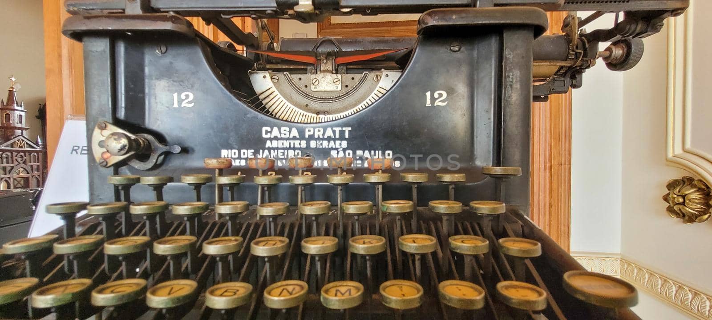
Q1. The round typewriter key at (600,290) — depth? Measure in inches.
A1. 3.9 in.

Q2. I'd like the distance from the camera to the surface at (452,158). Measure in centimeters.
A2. 14.8 cm.

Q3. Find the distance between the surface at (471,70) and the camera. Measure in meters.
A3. 0.147 m.

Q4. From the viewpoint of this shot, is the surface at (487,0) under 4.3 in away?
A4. No.

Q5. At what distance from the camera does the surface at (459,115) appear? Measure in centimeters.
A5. 14.8 cm.

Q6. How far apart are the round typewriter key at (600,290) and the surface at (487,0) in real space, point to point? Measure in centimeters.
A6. 9.4 cm.

